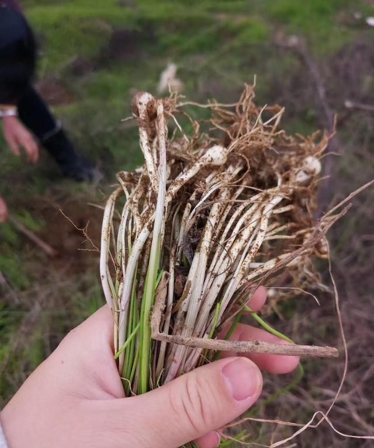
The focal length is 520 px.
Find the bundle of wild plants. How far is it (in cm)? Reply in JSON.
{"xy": [205, 233], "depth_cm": 23.5}
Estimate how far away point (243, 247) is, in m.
0.245
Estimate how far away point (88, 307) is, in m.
0.343
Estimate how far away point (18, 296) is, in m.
0.344
